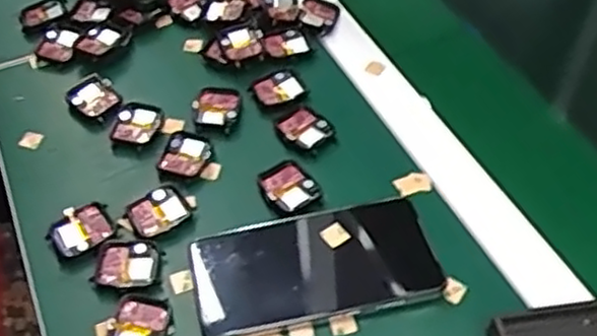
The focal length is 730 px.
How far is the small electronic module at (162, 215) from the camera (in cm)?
53.6
